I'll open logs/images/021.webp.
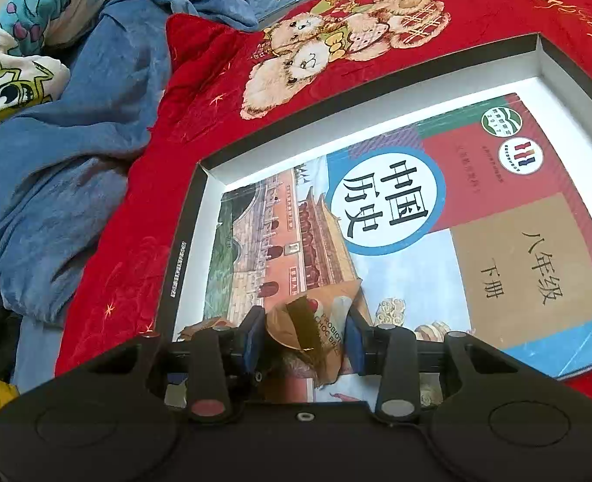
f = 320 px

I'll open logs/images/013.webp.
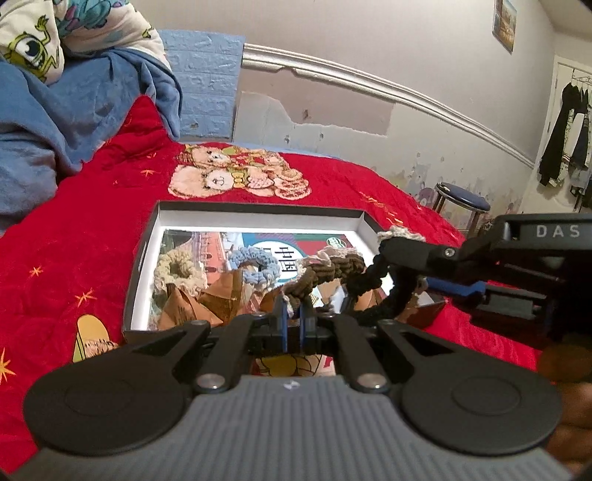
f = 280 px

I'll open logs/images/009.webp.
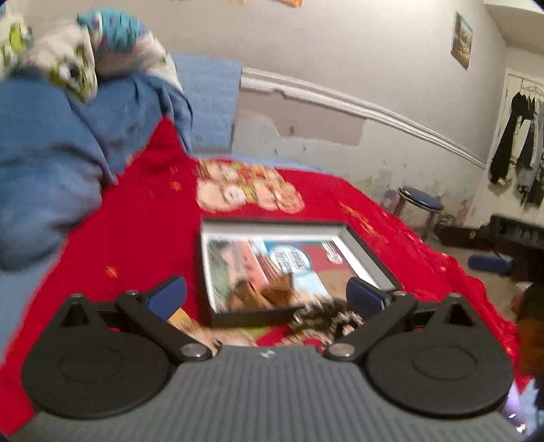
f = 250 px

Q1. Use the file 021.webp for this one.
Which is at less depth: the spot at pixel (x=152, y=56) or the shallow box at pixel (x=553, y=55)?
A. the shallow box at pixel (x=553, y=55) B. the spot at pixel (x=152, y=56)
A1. A. the shallow box at pixel (x=553, y=55)

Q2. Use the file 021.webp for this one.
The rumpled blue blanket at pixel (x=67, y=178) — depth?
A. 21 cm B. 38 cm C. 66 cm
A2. B. 38 cm

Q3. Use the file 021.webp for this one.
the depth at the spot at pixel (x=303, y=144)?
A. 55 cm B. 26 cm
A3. B. 26 cm

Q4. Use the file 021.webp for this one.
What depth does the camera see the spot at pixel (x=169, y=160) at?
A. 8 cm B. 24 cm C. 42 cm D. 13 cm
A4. C. 42 cm

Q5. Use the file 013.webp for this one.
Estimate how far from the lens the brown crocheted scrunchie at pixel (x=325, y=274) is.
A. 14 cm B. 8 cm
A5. A. 14 cm

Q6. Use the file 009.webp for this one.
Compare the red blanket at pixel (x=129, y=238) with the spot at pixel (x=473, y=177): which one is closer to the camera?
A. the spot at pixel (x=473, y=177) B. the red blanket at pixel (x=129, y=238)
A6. B. the red blanket at pixel (x=129, y=238)

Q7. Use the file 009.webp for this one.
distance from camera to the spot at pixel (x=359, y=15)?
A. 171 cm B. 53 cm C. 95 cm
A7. C. 95 cm

